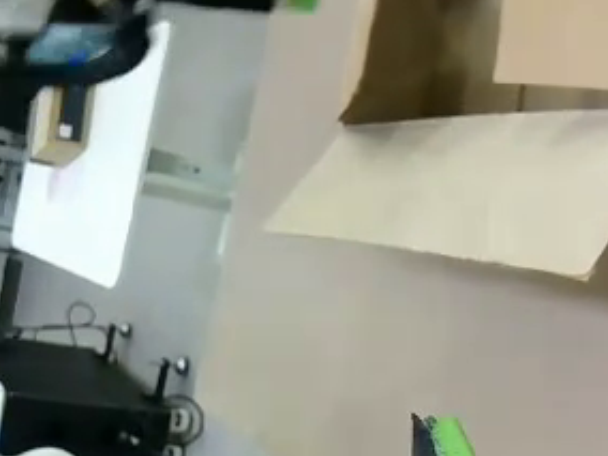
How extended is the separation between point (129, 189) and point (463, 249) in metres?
1.270

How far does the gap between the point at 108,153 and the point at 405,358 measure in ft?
4.052

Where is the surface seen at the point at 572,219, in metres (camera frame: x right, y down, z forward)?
(0.147, -0.006, 0.411)

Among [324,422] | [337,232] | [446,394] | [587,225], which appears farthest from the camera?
[324,422]

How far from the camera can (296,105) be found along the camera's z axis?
0.989 metres

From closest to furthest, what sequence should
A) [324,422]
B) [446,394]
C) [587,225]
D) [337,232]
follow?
1. [587,225]
2. [337,232]
3. [446,394]
4. [324,422]

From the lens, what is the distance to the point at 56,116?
1.940 metres

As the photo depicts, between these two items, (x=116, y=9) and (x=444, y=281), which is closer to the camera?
(x=116, y=9)

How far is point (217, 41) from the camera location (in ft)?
11.247

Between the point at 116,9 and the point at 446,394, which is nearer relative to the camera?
the point at 116,9

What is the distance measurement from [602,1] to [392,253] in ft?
1.256

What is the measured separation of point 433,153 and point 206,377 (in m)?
0.574

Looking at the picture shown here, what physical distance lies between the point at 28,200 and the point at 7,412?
73.9 cm

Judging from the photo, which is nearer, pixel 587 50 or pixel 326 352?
pixel 587 50

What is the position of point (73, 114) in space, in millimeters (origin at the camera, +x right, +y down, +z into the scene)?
(-588, -299, 1950)

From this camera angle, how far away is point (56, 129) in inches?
76.30

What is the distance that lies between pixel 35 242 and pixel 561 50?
77.50 inches

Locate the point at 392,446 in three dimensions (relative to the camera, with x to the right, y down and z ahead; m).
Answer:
(0.087, 0.201, 0.709)

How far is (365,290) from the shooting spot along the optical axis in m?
0.796

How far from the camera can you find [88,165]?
1.893 meters

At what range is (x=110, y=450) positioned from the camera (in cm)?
264.8

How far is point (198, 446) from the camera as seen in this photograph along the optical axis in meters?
2.756

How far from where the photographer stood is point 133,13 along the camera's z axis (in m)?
0.432
